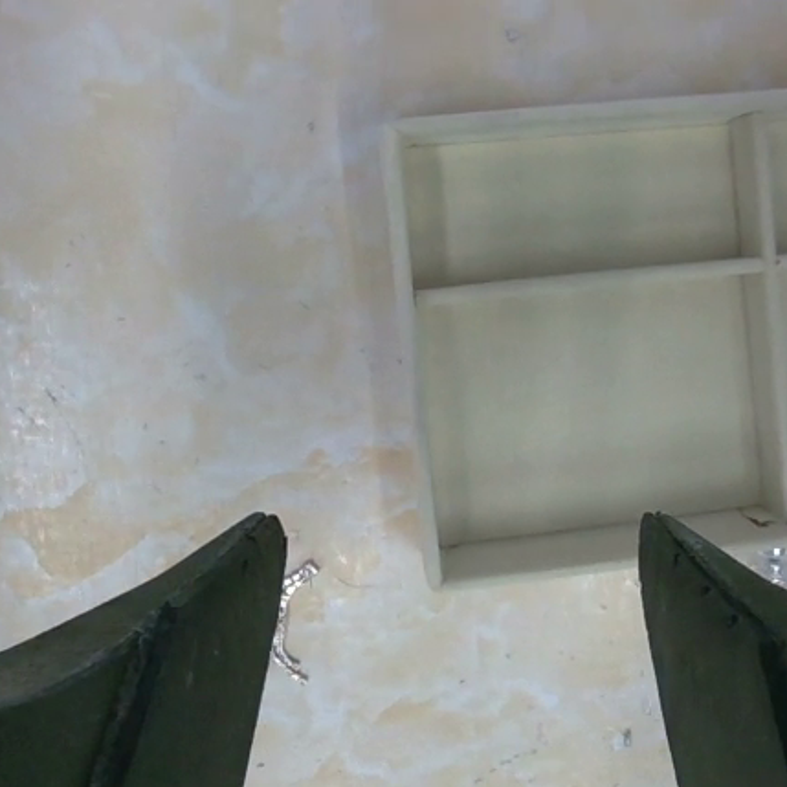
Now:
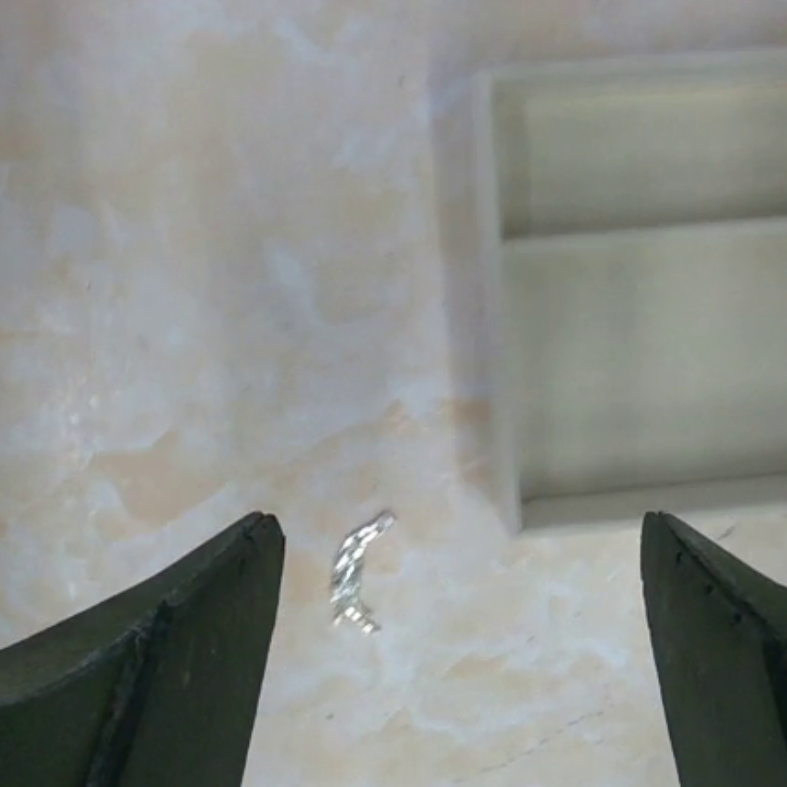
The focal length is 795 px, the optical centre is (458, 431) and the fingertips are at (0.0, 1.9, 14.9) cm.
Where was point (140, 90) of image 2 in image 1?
[37, 139]
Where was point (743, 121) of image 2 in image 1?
[662, 167]
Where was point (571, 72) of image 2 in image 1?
[481, 121]
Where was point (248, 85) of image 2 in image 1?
[152, 132]
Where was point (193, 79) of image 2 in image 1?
[93, 127]
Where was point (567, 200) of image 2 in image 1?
[484, 248]
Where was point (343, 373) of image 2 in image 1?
[262, 423]
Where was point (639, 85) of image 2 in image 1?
[554, 131]
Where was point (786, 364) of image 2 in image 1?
[709, 407]
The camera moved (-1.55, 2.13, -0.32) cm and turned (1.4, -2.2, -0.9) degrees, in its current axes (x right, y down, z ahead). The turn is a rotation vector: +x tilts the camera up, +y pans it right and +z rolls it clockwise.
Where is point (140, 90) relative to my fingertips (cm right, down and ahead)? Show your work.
In image 1: (37, 139)
Lens distortion: small
Corrected for the turn = (37, 139) rotated by (-1.4, 2.2, 0.9) degrees = (83, 160)
Shift in y = 160 - 90 = 70 px
Pixels from centre = 160 - 431 = -271 px
Depth = (focal length * move down - pixels from centre * move ahead) / shift = (795 * 2.13 - (-271) * (-0.32)) / 70 = (1693.35 - 86.72) / 70 = 1606.63 / 70 = 23.0 cm
Right of the camera ~ -9.3 cm
Down from the camera ~ -9.9 cm
Offset = (right, down, depth) - fingertips = (-9.3, -9.9, 23.0) - (0.0, 1.9, 14.9) = (-9.3, -11.8, 8.1) cm
If I closed now, would that point be between the fingertips? no
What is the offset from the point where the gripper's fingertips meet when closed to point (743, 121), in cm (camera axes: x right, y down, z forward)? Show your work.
In image 1: (662, 167)
Lens distortion: small
Corrected for the turn = (662, 167) rotated by (-1.4, 2.2, 0.9) degrees = (697, 189)
Shift in y = 189 - 121 = 68 px
Pixels from centre = 189 - 431 = -242 px
Depth = (focal length * move down - pixels from centre * move ahead) / shift = (795 * 2.13 - (-242) * (-0.32)) / 68 = (1693.35 - 77.44) / 68 = 1615.91 / 68 = 23.8 cm
Right of the camera = (x - centre x) * depth / focal length = (743 - 458) * 23.8 / 795 = 8.5 cm
Down from the camera = (y - centre y) * depth / focal length = (121 - 431) * 23.8 / 795 = -9.3 cm
Offset = (right, down, depth) - fingertips = (8.5, -9.3, 23.8) - (0.0, 1.9, 14.9) = (8.5, -11.2, 8.9) cm
If I closed now, would that point be between the fingertips? no
